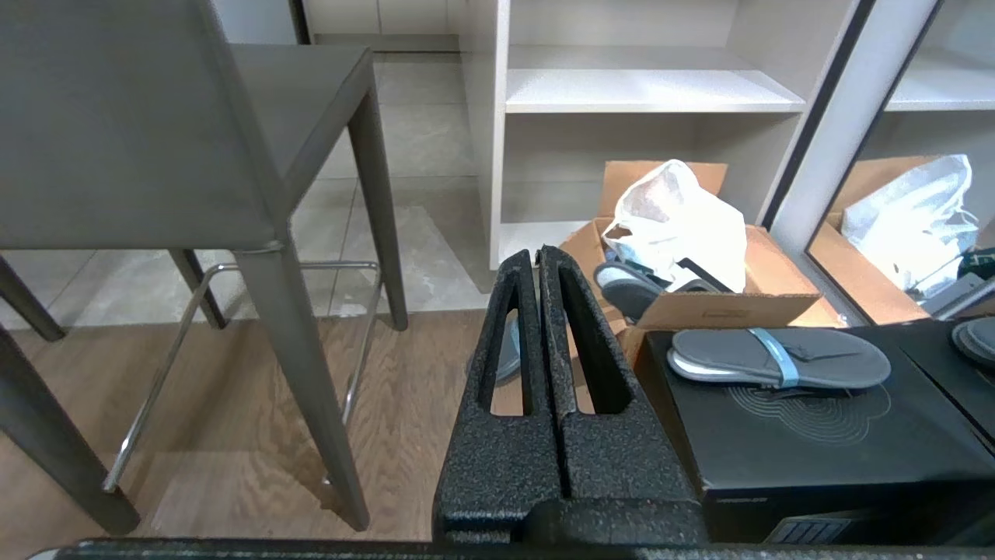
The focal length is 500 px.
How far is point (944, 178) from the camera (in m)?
0.913
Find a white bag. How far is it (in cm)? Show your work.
Position in the image: (682, 224)
Edges: (622, 195), (745, 256)
Size in the image = sqrt((745 - 622)**2 + (256 - 195)**2) = 137 px
Actual size ~ 23.8 cm
Distance = focal length * actual size / size in the image = 500 * 23.8 / 137 = 86.9 cm
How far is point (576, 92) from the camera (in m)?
0.880
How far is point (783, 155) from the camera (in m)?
0.968
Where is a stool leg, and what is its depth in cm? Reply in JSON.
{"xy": [364, 125], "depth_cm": 72.8}
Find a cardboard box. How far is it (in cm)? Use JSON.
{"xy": [875, 294], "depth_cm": 87.5}
